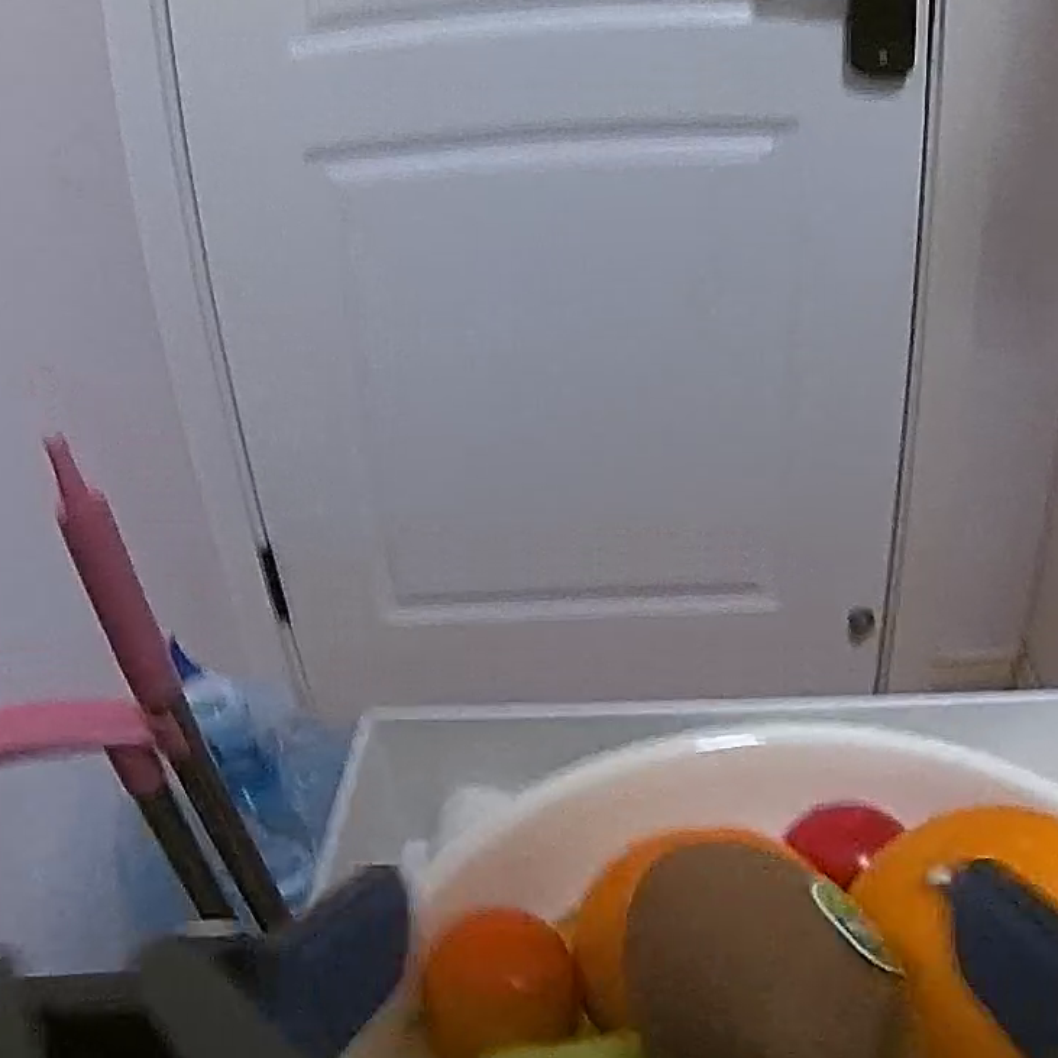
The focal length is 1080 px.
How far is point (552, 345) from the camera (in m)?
1.127
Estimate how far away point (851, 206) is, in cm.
104.2
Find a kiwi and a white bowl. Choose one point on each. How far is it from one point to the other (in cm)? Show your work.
Kiwi: at (772, 1009), depth: about 14.8 cm
White bowl: at (579, 819), depth: about 25.7 cm
Difference in the image plane: about 3.9 cm
Depth difference = 25.7 - 14.8 = 10.9 cm
Total distance = sqrt(difference in the image plane^2 + depth difference^2) = sqrt(3.9^2 + 10.9^2) = 11.6 cm
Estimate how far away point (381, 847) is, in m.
0.255
